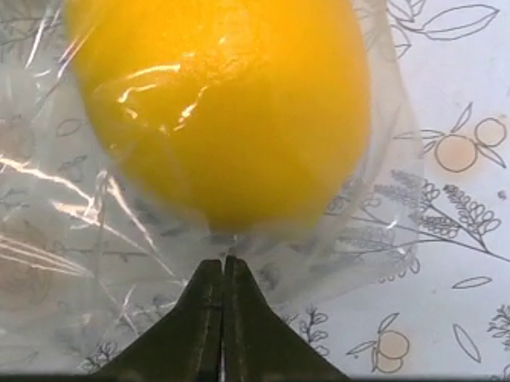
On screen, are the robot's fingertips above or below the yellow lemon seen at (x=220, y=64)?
below
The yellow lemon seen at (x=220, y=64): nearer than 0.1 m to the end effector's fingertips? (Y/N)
Y
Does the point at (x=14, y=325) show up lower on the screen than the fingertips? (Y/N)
Y
